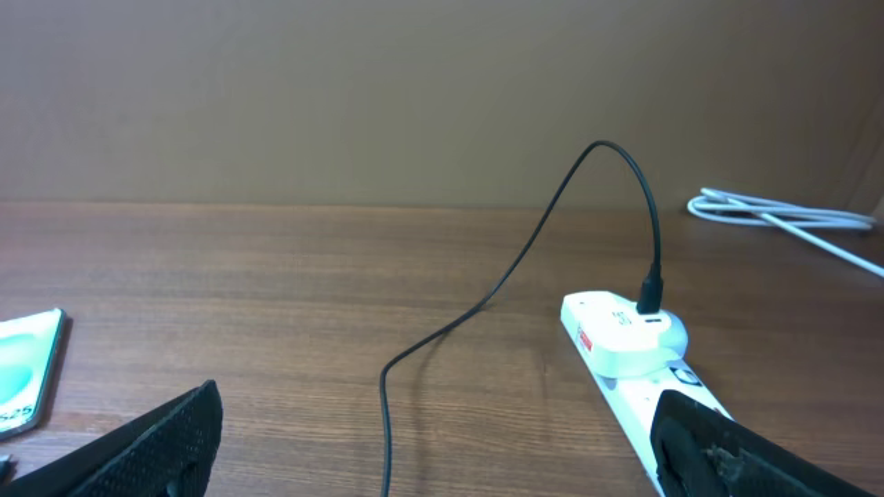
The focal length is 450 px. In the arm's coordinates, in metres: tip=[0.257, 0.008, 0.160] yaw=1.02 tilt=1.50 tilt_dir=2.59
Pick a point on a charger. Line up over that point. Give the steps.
Charger: pixel (386, 428)
Spot straight below the gripper: below the picture
Gap right in the picture ≈ -0.035 m
Gap up in the picture ≈ 0.135 m
Picture right, in the arm's axes = (cos(yaw), sin(yaw)) = (cos(1.02), sin(1.02)) = (0.523, 0.852)
Picture up, in the arm's axes = (-sin(yaw), cos(yaw)) = (-0.852, 0.523)
Move = gap right × picture right + gap up × picture up = -0.035 × (0.523, 0.852) + 0.135 × (-0.852, 0.523) = (-0.133, 0.041) m
New position = tip + move = (0.257, 0.008) + (-0.133, 0.041) = (0.124, 0.049) m
Distance to move = √((-0.133)² + 0.041²) = 0.139 m
Lined up already (within 0.02 m)? 0.139 ≥ 0.02, so no
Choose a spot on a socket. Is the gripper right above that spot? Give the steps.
Socket: pixel (626, 340)
Spot straight below the gripper: below the picture
Gap right in the picture ≈ 0.125 m
Gap up in the picture ≈ 0.166 m
Picture right, in the arm's axes = (cos(yaw), sin(yaw)) = (cos(1.02), sin(1.02)) = (0.523, 0.852)
Picture up, in the arm's axes = (-sin(yaw), cos(yaw)) = (-0.852, 0.523)
Move = gap right × picture right + gap up × picture up = 0.125 × (0.523, 0.852) + 0.166 × (-0.852, 0.523) = (-0.076, 0.193) m
New position = tip + move = (0.257, 0.008) + (-0.076, 0.193) = (0.181, 0.201) m
Distance to move = √((-0.076)² + 0.193²) = 0.207 m
Lined up (within 0.02 m)? 0.207 ≥ 0.02, so no
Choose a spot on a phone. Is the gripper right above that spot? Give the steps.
Phone: pixel (28, 372)
Spot straight below the gripper: below the picture
Gap right in the picture ≈ -0.308 m
Gap up in the picture ≈ 0.178 m
Picture right, in the arm's axes = (cos(yaw), sin(yaw)) = (cos(1.02), sin(1.02)) = (0.523, 0.852)
Picture up, in the arm's axes = (-sin(yaw), cos(yaw)) = (-0.852, 0.523)
Move = gap right × picture right + gap up × picture up = -0.308 × (0.523, 0.852) + 0.178 × (-0.852, 0.523) = (-0.313, -0.169) m
New position = tip + move = (0.257, 0.008) + (-0.313, -0.169) = (-0.056, -0.161) m
Distance to move = √((-0.313)² + (-0.169)²) = 0.356 m
Lined up (within 0.02 m)? 0.356 ≥ 0.02, so no
